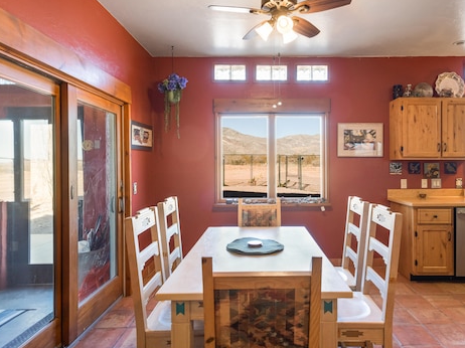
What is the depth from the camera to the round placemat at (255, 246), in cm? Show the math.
Edges: (226, 245), (284, 248)
Actual size parallel to the image plane ≈ 38.0 cm
Size in pixels = √((284 - 226)² + (248 - 245)²) = 58 px
Focal length ≈ 310 px
Depth = focal length × actual size / size in pixels = 310 × 38.0 / 58 = 203.1 cm
